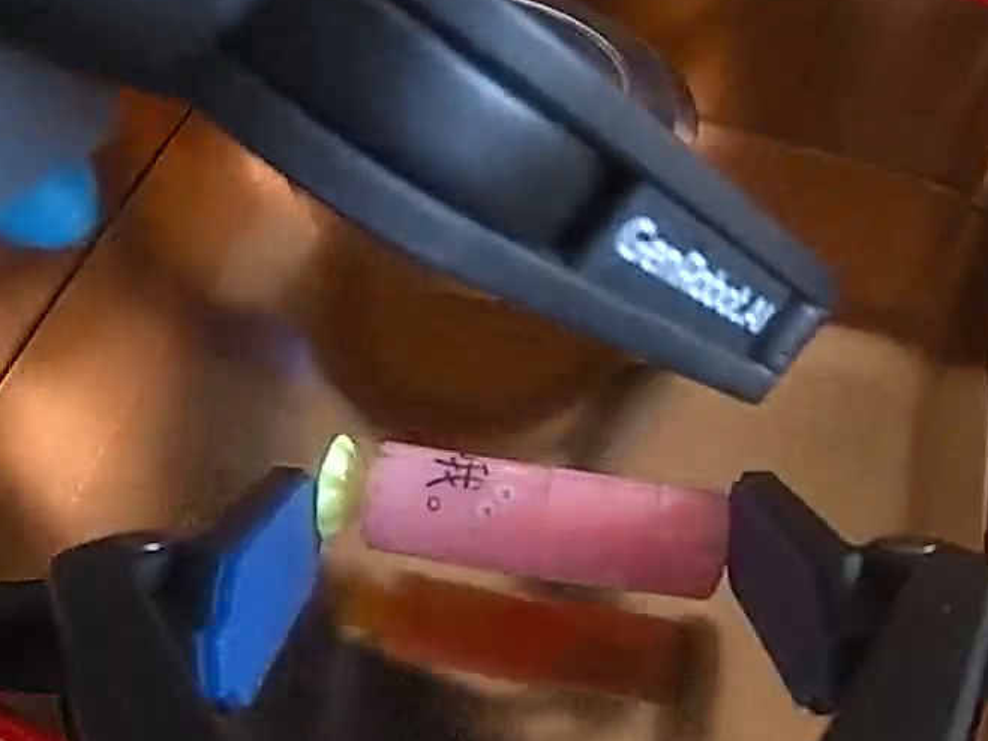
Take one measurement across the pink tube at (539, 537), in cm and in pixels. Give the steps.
Physical size ~ 1.4 cm
Endpoints: (533, 576), (550, 468)
Size in the image = sqrt((550 - 533)**2 + (576 - 468)**2) = 109 px
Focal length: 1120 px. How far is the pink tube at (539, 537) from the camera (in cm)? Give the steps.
Depth = focal length * physical size / size in the image = 1120 * 1.4 / 109 = 14.4 cm
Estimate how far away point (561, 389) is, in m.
0.21
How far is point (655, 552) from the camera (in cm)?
13.7
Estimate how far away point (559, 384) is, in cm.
21.3
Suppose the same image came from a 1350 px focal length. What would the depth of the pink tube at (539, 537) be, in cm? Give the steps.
Depth = focal length * physical size / size in the image = 1350 * 1.4 / 109 = 17.3 cm
